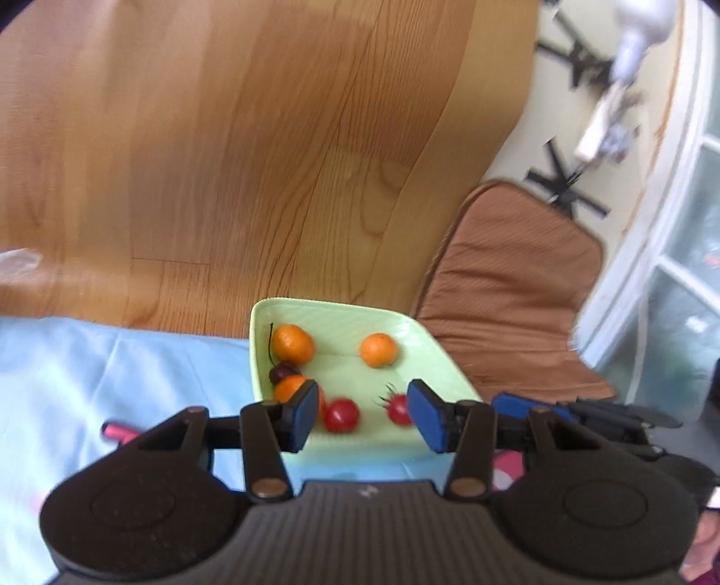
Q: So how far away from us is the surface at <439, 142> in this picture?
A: Approximately 299 mm.
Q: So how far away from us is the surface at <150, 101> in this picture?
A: Approximately 197 mm.
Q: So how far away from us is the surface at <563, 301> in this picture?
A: Approximately 514 mm.
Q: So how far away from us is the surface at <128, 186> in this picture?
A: Approximately 235 mm.
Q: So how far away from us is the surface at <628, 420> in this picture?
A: Approximately 157 mm.
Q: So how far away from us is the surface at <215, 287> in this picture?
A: Approximately 327 mm.
